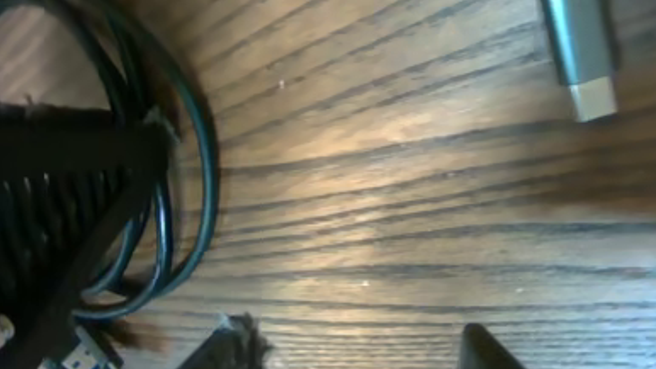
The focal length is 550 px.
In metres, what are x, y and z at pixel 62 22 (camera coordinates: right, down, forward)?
(-0.084, -0.051, 0.176)

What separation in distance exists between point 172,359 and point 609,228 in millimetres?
160

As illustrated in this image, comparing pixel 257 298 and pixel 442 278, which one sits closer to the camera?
pixel 442 278

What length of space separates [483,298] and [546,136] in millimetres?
42

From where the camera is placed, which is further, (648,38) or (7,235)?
(7,235)

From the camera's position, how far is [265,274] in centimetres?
16.7

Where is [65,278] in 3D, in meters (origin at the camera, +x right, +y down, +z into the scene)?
(-0.061, 0.022, 0.135)

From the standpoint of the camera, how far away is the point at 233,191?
0.163 meters

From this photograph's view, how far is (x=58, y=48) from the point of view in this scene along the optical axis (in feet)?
0.619

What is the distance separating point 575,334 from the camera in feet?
0.388

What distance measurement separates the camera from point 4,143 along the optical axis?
115 mm

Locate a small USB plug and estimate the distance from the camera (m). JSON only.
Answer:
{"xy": [84, 356], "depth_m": 0.220}

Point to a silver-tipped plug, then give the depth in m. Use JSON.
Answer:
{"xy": [575, 38], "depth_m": 0.099}

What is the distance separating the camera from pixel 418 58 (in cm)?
11.8

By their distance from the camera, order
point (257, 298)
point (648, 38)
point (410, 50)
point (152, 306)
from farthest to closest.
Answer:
point (152, 306) > point (257, 298) > point (410, 50) > point (648, 38)

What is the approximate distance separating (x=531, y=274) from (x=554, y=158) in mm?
27

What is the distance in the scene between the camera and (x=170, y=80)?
16.0 cm

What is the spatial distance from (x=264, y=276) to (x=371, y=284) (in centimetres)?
3.7

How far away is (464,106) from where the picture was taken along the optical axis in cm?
11.6
